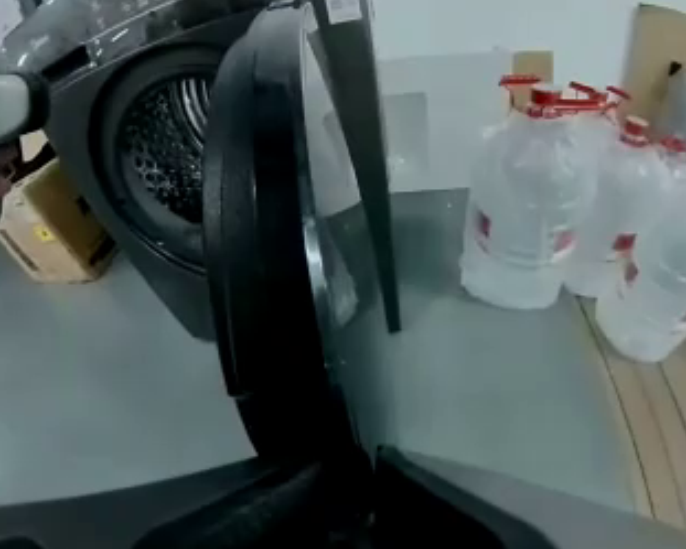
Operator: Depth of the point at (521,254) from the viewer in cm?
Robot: 71.6 centimeters
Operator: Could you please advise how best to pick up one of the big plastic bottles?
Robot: Lift it by its top handle
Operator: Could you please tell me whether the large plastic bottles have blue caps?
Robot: No, their caps are red.
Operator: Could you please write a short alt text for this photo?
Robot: Front-loading washer and clear plastic bottles
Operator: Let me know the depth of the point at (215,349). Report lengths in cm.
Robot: 93.6 centimeters
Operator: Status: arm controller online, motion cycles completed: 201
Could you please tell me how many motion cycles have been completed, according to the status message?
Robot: The status message reports 201 completed motion cycles.
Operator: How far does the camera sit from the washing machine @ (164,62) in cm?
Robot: 40.4 centimeters
